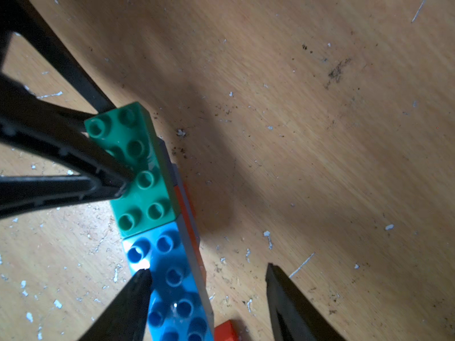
Input: Sideways move to line up with the green brick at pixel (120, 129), please.
Output: 4.5 cm left.
Input: Would the gripper still be short of the green brick after advancing 7.2 cm in the direction it points?
Output: Nope.
